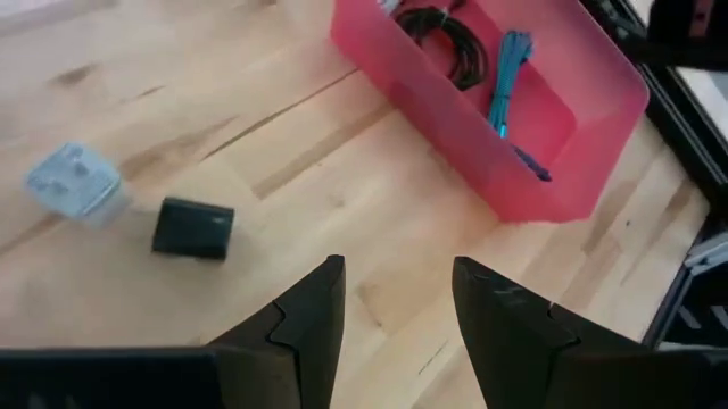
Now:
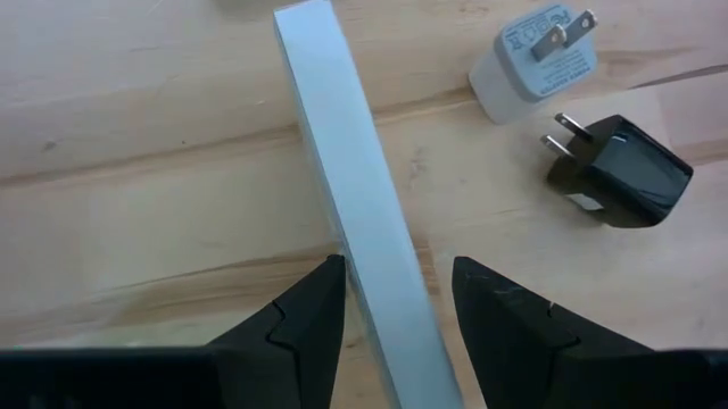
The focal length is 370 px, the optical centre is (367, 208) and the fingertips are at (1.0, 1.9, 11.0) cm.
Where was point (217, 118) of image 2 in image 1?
out of view
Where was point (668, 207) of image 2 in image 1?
[221, 246]
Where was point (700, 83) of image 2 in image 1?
[251, 138]
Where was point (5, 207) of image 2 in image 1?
out of view
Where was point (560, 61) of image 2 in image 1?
[85, 185]
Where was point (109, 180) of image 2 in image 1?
out of view
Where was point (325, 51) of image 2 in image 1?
out of view
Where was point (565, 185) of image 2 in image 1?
[161, 253]
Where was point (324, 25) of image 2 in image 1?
out of view
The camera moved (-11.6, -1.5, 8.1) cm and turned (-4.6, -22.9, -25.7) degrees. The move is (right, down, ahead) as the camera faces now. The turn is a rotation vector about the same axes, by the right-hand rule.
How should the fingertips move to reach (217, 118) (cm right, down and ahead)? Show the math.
Same point in image 1: out of view, so can't triangulate
Depth by eye ≈ 16.8 cm
Right of the camera = (x − centre x) × depth ÷ focal length = (217 − 367) × 16.8 ÷ 370 = -6.8 cm
Down from the camera = (y − centre y) × depth ÷ focal length = (118 − 208) × 16.8 ÷ 370 = -4.1 cm
Offset = (right, down, depth) − fingertips = (-6.8, -4.1, 16.8) − (1.0, 1.9, 11.0) = (-7.8, -6.0, 5.8) cm
Would closing now pinch that exact spot? no
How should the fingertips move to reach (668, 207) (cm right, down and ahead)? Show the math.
Same point in image 1: (221, 246)
Lens distortion: small
Without the rotation = (221, 246) rotated by (4.6, 22.9, 25.7) degrees = (376, 184)
Disparity in x = 376 − 668 = -292 px
Pixels from centre = 376 − 367 = 9 px
Depth = (focal length × move right − pixels from centre × move ahead) ÷ disparity = (370 × (-11.6) − 9 × 8.1) ÷ (-292) = (-4292 − 72.9) ÷ (-292) = -4364.9 ÷ (-292) = 14.9 cm
Right of the camera ≈ 12.3 cm
Down from the camera ≈ 0.0 cm
Offset = (right, down, depth) − fingertips = (12.3, 0.0, 14.9) − (1.0, 1.9, 11.0) = (11.3, -1.9, 3.9) cm
Would closing now pinch that exact spot? no
